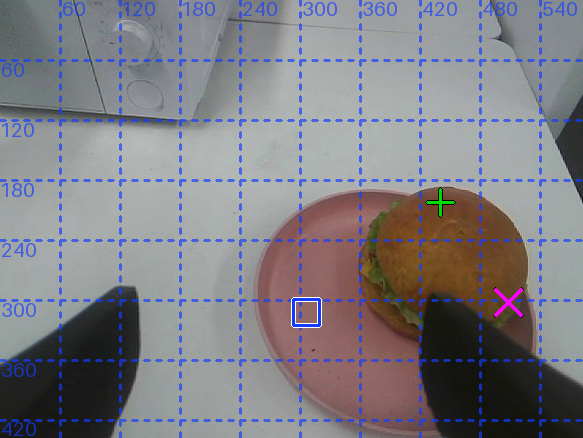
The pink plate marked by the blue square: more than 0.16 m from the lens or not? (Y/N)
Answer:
Y
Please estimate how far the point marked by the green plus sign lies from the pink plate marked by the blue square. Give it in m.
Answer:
0.108 m
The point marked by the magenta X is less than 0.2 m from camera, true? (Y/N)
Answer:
N
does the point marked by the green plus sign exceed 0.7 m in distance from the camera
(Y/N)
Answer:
N
